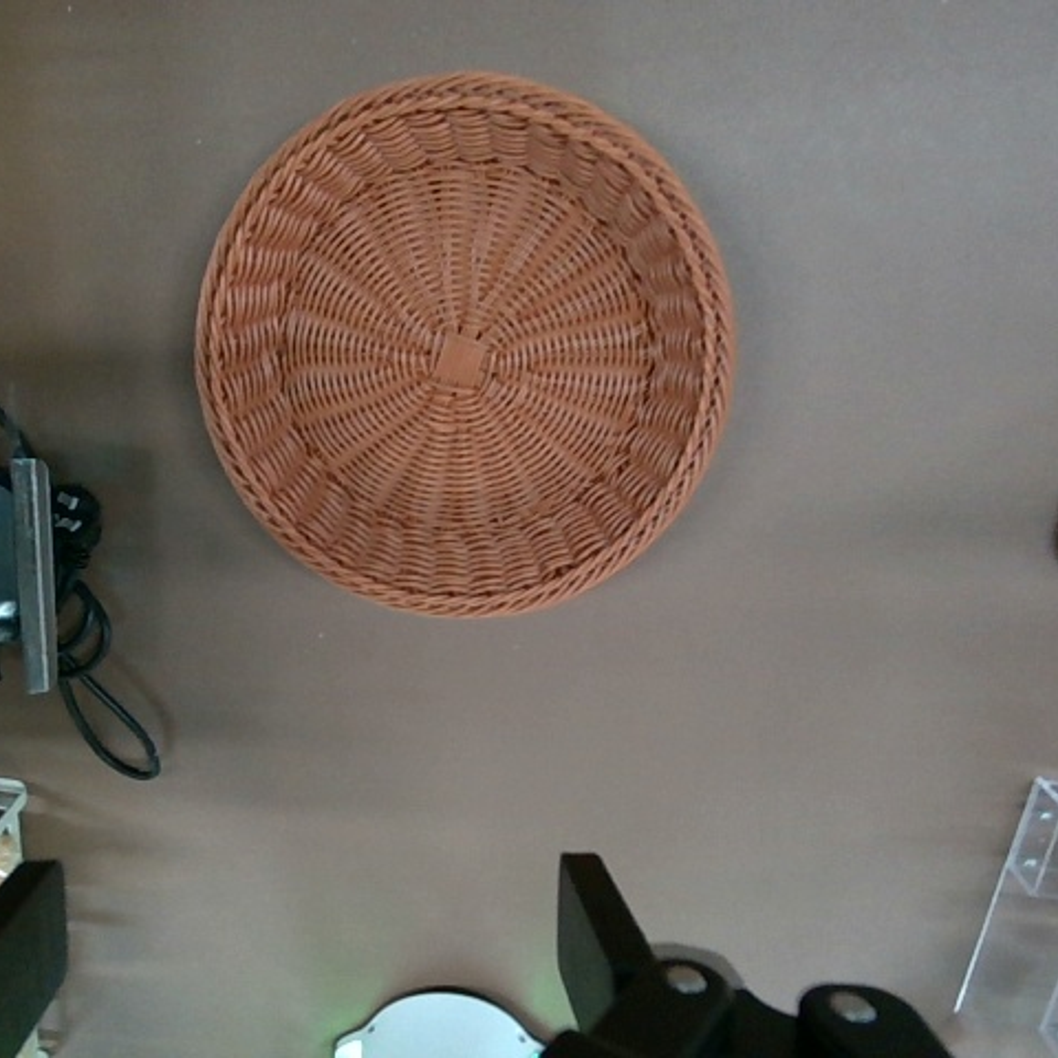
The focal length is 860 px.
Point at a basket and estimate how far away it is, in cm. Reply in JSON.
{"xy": [463, 314], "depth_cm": 49.0}
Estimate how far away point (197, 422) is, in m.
0.546
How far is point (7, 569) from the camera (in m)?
0.525
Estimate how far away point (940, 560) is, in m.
0.538
